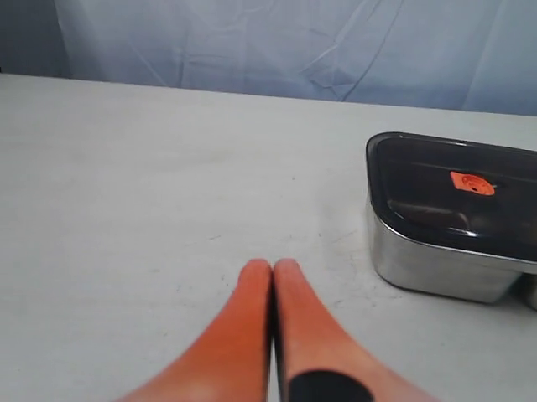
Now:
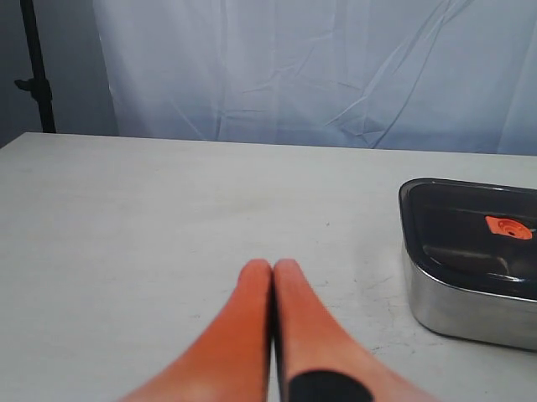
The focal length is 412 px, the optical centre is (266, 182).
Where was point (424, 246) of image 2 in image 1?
[389, 201]
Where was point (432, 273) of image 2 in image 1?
[395, 228]
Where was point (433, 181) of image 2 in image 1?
[400, 135]
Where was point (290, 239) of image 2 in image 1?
[255, 193]
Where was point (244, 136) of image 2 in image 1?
[209, 83]
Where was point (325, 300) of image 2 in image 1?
[288, 254]
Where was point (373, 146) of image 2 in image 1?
[342, 99]
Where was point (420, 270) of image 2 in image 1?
[384, 224]
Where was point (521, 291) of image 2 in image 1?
[480, 246]
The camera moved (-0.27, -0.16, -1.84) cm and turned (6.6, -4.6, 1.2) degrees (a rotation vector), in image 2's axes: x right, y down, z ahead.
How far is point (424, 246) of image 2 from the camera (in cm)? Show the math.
In image 1: (389, 201)
Lens distortion: small
Without the rotation = (389, 201) rotated by (-6.6, 4.6, -1.2) degrees = (429, 247)
Disparity in x = 429 - 424 = 5 px, too small to triangulate
Depth by eye ≈ 34.2 cm
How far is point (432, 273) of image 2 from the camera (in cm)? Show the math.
In image 1: (395, 228)
Lens distortion: small
Without the rotation = (395, 228) rotated by (-6.6, 4.6, -1.2) degrees = (437, 276)
Disparity in x = 437 - 432 = 5 px, too small to triangulate
Depth by eye ≈ 32.2 cm
